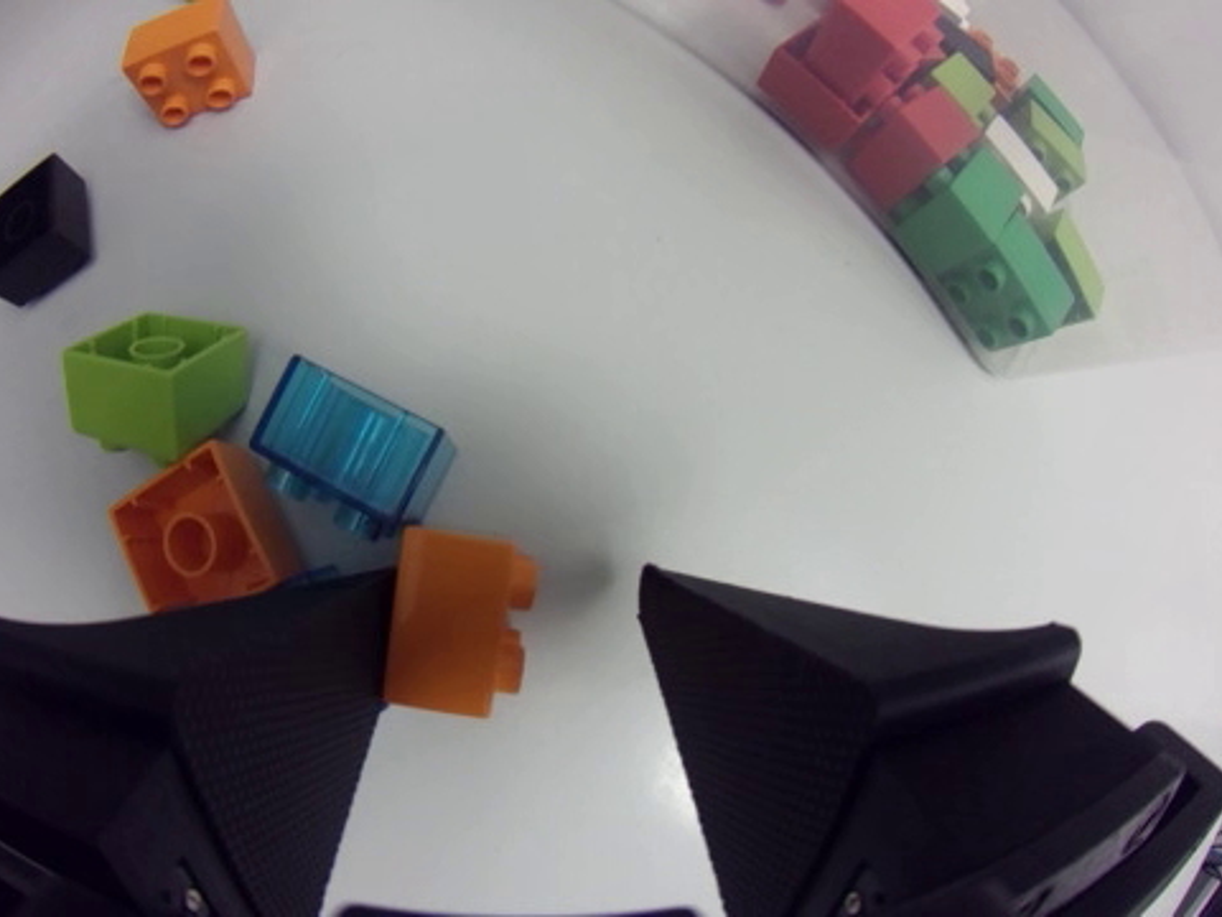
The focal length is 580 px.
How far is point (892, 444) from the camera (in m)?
0.134
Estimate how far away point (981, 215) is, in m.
0.105
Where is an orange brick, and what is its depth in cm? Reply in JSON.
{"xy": [467, 576], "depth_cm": 9.3}
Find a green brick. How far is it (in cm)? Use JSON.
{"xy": [156, 373], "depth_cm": 9.1}
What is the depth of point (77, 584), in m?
0.116
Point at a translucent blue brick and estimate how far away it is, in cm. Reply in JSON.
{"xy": [360, 454], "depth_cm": 9.6}
